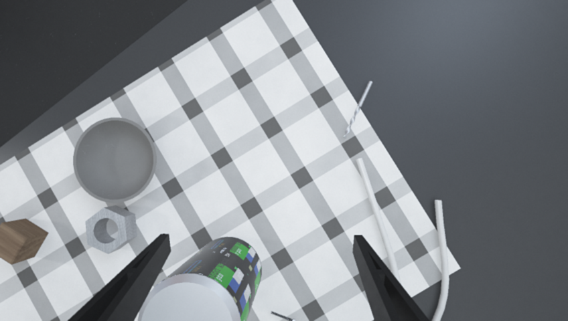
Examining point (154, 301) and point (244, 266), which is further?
point (244, 266)

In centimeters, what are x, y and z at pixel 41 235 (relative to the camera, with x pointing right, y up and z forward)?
(-24.1, -7.5, 31.9)

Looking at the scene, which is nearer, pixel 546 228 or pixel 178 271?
pixel 178 271

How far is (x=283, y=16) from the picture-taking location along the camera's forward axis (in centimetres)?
32.4

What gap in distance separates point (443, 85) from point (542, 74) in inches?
3.73

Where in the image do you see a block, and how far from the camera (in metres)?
(20, 240), 0.300 metres

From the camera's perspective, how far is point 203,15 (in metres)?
0.33

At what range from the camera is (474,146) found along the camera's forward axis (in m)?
0.31

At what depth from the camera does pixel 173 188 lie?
32.4 centimetres

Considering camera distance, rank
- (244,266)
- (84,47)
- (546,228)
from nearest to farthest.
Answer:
(244,266) → (546,228) → (84,47)

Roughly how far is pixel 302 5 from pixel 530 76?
23.3 cm

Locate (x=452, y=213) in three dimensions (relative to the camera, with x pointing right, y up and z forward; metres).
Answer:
(0.163, -0.052, 0.312)

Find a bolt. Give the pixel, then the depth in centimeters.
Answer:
(282, 316), 31.2 centimeters

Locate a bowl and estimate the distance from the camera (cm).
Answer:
(114,160), 32.4 cm

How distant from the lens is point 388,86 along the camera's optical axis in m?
0.32

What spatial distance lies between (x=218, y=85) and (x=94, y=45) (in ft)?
3.42

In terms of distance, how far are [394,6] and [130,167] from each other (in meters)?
0.31

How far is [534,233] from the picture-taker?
308 millimetres

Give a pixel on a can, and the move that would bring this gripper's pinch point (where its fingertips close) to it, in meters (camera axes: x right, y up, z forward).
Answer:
(208, 285), offset (-0.036, -0.039, 0.047)

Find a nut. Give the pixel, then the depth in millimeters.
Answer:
[101, 233], 316 millimeters

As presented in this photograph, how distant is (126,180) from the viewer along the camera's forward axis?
1.058 feet

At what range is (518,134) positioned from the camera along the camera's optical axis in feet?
1.02
